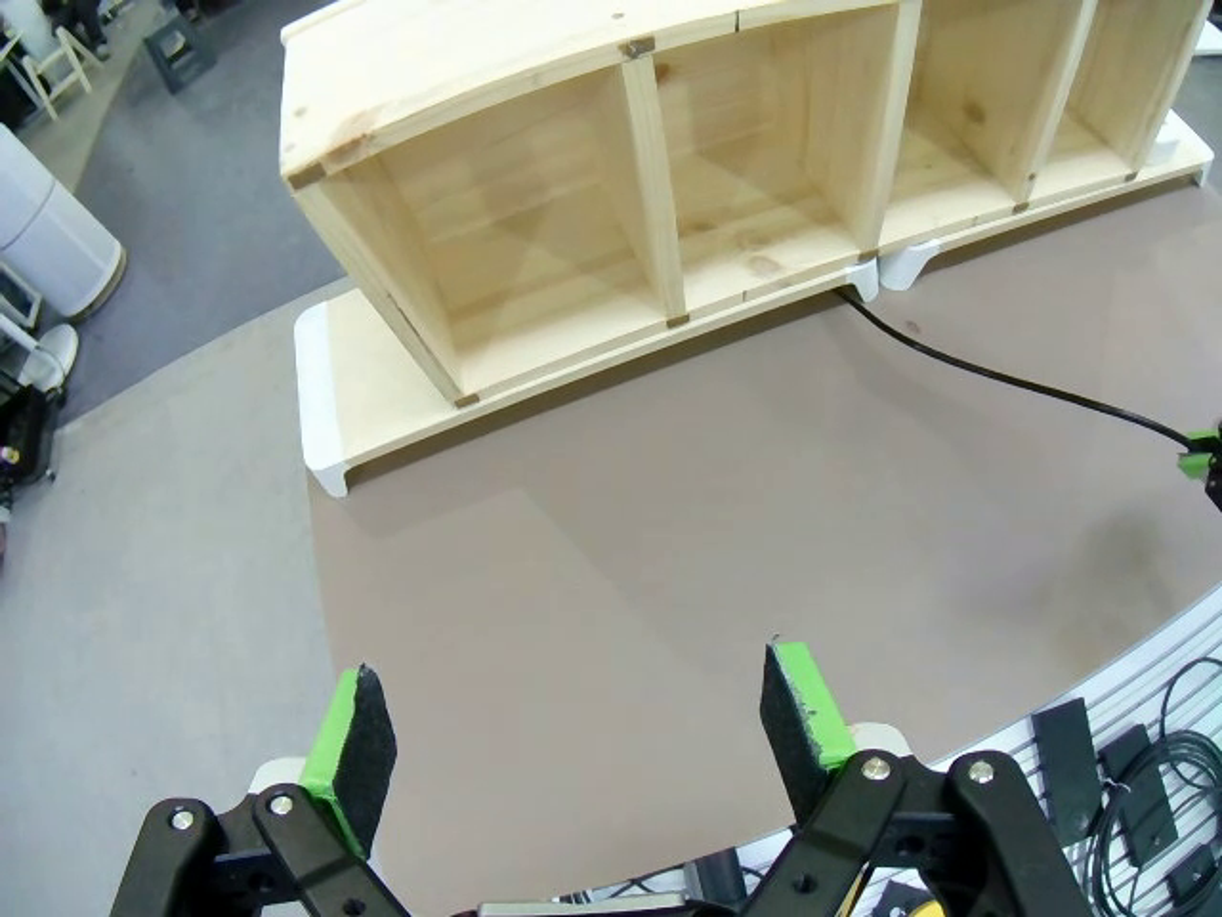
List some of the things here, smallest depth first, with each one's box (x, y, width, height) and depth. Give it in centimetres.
wooden cubby shelf: [281, 0, 931, 493]; 63.5 cm
white cylindrical bin: [0, 126, 124, 191]; 170.7 cm
gray step stool: [143, 10, 73, 84]; 246.8 cm

